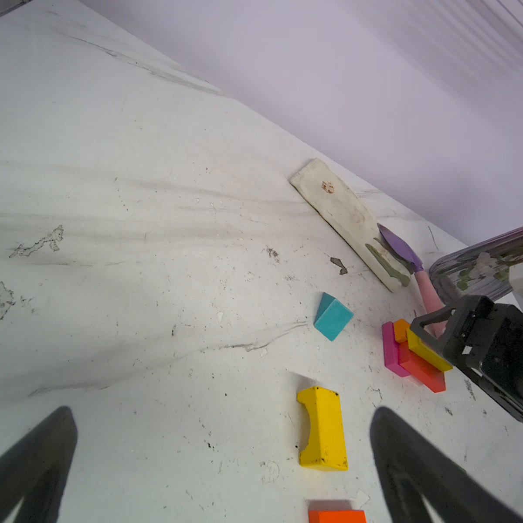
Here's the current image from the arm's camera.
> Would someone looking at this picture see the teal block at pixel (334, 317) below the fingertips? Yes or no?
no
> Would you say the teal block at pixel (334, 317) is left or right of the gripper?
right
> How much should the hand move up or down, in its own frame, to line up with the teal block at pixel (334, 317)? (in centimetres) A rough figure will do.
down by 13 centimetres
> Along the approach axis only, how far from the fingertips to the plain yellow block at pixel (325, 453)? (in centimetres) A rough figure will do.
9 centimetres
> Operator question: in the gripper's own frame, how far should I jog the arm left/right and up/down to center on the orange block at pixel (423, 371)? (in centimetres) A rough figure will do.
right by 25 centimetres / down by 19 centimetres
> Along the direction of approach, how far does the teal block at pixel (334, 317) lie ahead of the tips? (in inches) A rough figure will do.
9 inches
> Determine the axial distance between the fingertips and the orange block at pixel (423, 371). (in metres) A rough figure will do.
0.20 metres
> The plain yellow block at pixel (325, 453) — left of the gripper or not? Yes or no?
no
